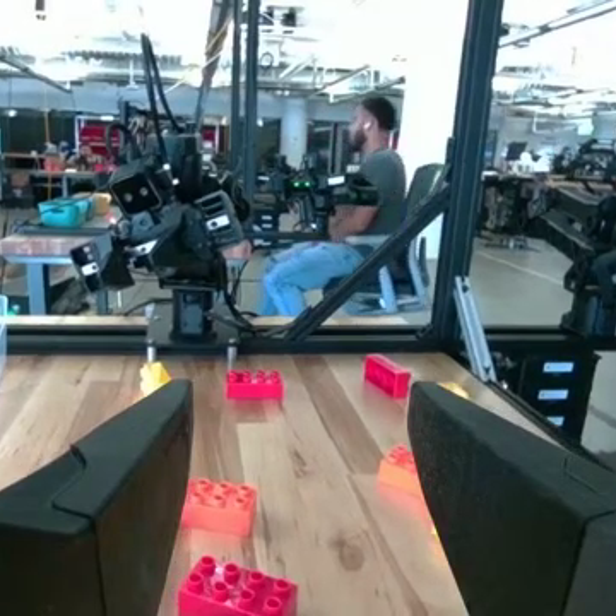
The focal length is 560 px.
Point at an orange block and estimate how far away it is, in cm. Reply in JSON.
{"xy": [399, 476], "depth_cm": 46.5}
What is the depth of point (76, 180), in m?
4.589
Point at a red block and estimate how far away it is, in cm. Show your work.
Location: (228, 589)
Edges: (182, 586), (295, 586)
Size in pixels = 295 − 182 = 113 px
True size ≈ 6.6 cm
Distance from the camera = focal length × true size / size in pixels = 560 × 6.6 / 113 = 32.7 cm
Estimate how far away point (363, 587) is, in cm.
35.6
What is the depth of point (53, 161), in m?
4.568
